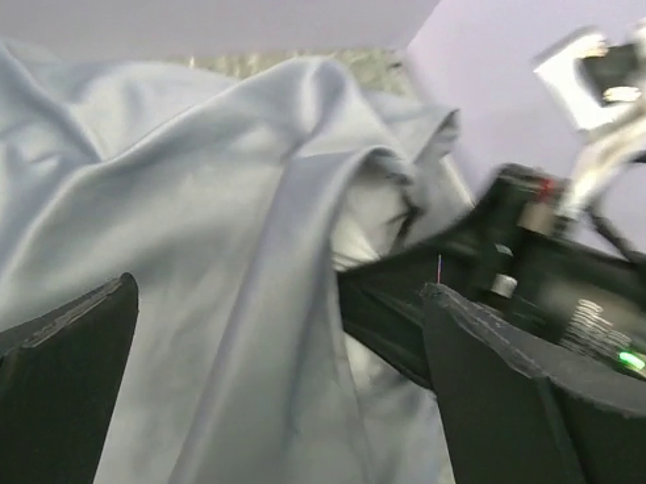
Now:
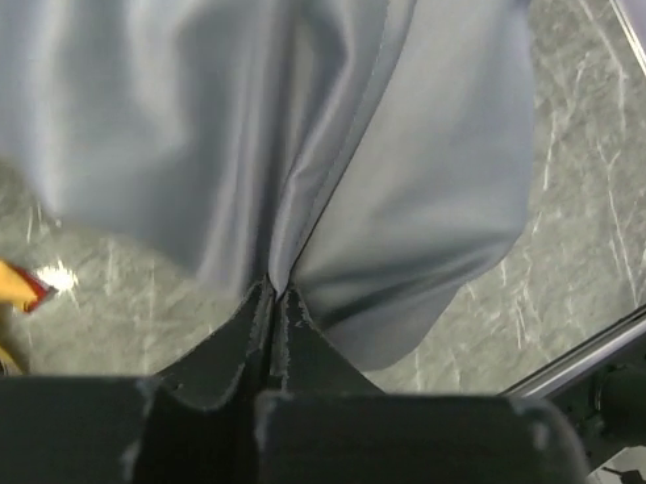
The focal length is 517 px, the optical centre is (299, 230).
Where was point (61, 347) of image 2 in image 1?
out of view
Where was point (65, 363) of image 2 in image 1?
out of view
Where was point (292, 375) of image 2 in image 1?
on the gripper
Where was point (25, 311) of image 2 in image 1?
out of view
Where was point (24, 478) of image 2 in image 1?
on the gripper
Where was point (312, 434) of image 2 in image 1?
on the gripper
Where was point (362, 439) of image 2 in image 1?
on the gripper
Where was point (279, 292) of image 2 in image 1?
on the gripper
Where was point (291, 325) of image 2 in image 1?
on the gripper
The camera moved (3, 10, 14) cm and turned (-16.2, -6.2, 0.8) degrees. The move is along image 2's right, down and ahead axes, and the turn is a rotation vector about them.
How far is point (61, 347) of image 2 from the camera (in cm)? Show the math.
In image 1: out of view, so can't triangulate
Depth by eye ≈ 33.9 cm
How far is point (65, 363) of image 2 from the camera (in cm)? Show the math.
In image 1: out of view, so can't triangulate
Depth by eye ≈ 33.8 cm
